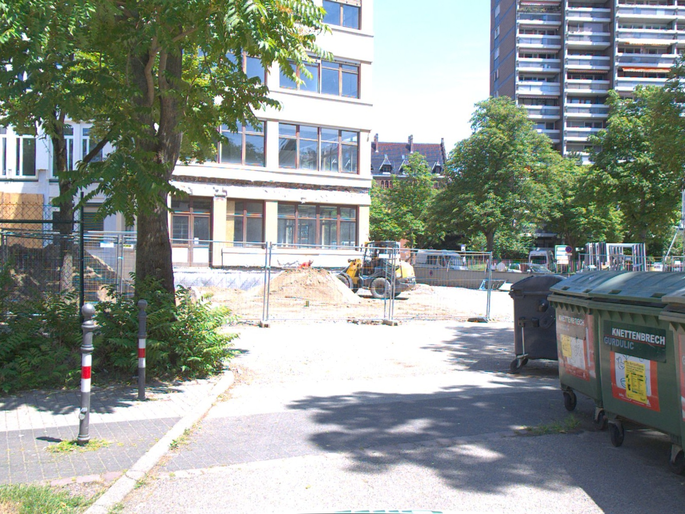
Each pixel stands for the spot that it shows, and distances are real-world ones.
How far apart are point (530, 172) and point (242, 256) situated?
25033 millimetres

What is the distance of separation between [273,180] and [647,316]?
109 ft

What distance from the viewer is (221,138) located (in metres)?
8.12

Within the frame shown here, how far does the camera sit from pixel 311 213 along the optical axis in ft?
146

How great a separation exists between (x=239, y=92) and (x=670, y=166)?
9103 mm

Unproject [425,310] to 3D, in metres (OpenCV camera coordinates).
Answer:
(2.96, 1.83, 24.62)

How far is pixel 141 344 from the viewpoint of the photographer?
829 centimetres

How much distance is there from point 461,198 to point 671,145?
1399 inches

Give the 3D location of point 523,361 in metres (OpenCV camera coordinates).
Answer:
(2.75, 1.51, 10.47)

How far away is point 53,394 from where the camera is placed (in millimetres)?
7679

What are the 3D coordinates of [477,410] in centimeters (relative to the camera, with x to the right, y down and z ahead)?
(144, 156, 737)

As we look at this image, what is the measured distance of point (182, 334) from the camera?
358 inches

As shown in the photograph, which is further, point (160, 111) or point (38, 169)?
point (38, 169)

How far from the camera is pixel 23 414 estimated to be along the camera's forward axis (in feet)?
22.2

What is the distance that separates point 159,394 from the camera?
788 cm

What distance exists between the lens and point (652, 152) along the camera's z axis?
14226mm

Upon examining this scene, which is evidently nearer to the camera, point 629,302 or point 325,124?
point 629,302

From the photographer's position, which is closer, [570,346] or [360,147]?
[570,346]

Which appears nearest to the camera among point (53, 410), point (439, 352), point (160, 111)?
point (53, 410)

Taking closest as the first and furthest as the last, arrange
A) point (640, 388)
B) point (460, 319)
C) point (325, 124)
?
point (640, 388)
point (460, 319)
point (325, 124)

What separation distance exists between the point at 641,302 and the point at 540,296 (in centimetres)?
477

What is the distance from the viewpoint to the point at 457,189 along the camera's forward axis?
168 feet

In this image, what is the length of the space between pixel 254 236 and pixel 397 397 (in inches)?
1280
